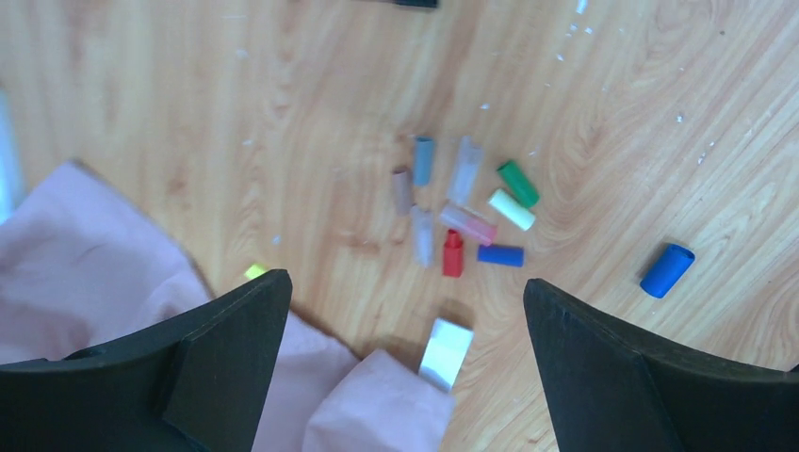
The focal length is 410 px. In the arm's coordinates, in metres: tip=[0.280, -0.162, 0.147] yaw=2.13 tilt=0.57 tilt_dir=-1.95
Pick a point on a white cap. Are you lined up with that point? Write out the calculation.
White cap: at (503, 202)
Where the gripper would land: (481, 180)
Offset right in the image ~ 0.016 m
Offset up in the image ~ -0.010 m
Image right, in the arm's axes = (cos(yaw), sin(yaw)) = (cos(2.13), sin(2.13)) = (-0.531, 0.848)
Image up, in the arm's axes = (-sin(yaw), cos(yaw)) = (-0.848, -0.531)
Move = offset right * image right + offset up * image up = 0.016 * (-0.531, 0.848) + (-0.010) * (-0.848, -0.531) = (0.000, 0.019) m
New position = tip + move = (0.280, -0.162) + (0.000, 0.019) = (0.280, -0.143) m
Distance to move = sqrt(0.000**2 + 0.019**2) = 0.019 m
Lined up (within 0.02 m)? 0.019 < 0.02, so yes
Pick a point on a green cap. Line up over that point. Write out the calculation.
Green cap: at (520, 185)
Where the gripper would land: (481, 180)
Offset right in the image ~ 0.025 m
Offset up in the image ~ 0.003 m
Image right, in the arm's axes = (cos(yaw), sin(yaw)) = (cos(2.13), sin(2.13)) = (-0.531, 0.848)
Image up, in the arm's axes = (-sin(yaw), cos(yaw)) = (-0.848, -0.531)
Move = offset right * image right + offset up * image up = 0.025 * (-0.531, 0.848) + 0.003 * (-0.848, -0.531) = (-0.016, 0.020) m
New position = tip + move = (0.280, -0.162) + (-0.016, 0.020) = (0.264, -0.142) m
Distance to move = sqrt((-0.016)**2 + 0.020**2) = 0.026 m
Lined up to begin with (within 0.02 m)? 0.026 >= 0.02, so no
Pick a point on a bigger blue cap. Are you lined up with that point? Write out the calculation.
Bigger blue cap: at (675, 259)
Where the gripper would land: (481, 180)
Offset right in the image ~ 0.117 m
Offset up in the image ~ -0.030 m
Image right, in the arm's axes = (cos(yaw), sin(yaw)) = (cos(2.13), sin(2.13)) = (-0.531, 0.848)
Image up, in the arm's axes = (-sin(yaw), cos(yaw)) = (-0.848, -0.531)
Move = offset right * image right + offset up * image up = 0.117 * (-0.531, 0.848) + (-0.030) * (-0.848, -0.531) = (-0.037, 0.115) m
New position = tip + move = (0.280, -0.162) + (-0.037, 0.115) = (0.243, -0.047) m
Distance to move = sqrt((-0.037)**2 + 0.115**2) = 0.121 m
Lined up (within 0.02 m)? 0.121 >= 0.02, so no
